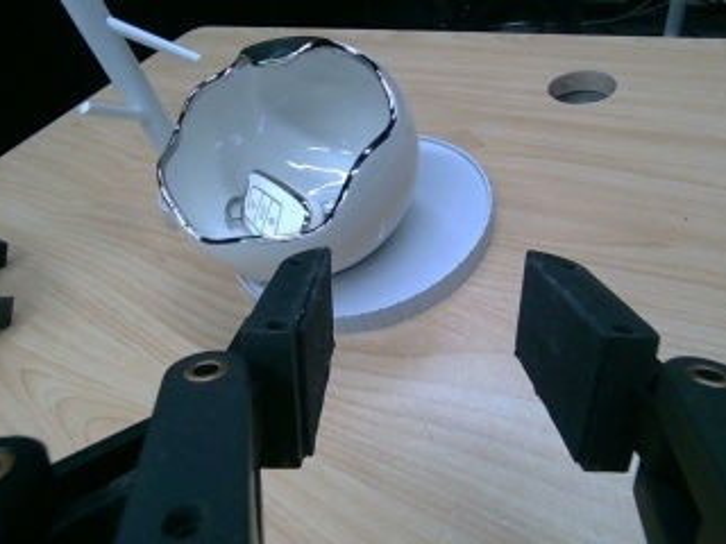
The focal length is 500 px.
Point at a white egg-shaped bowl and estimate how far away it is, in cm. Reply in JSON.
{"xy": [296, 119], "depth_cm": 30.5}
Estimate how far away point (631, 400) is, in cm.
7.5
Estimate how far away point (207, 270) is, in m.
0.33
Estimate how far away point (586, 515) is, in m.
0.19
